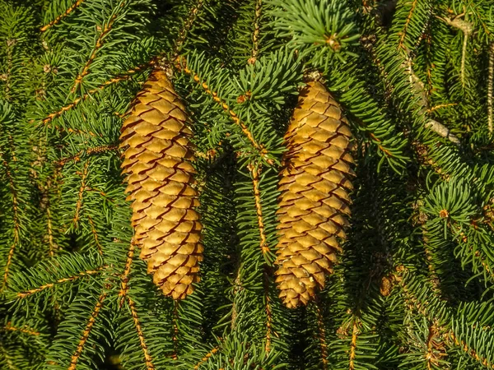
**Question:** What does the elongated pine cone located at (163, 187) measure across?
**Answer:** 3.4 cm.

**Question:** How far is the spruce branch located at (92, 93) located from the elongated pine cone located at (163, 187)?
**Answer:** 6.0 cm.

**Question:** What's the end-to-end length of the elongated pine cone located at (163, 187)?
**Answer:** 11.5 cm.

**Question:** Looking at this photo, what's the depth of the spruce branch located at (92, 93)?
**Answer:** 42.3 cm.

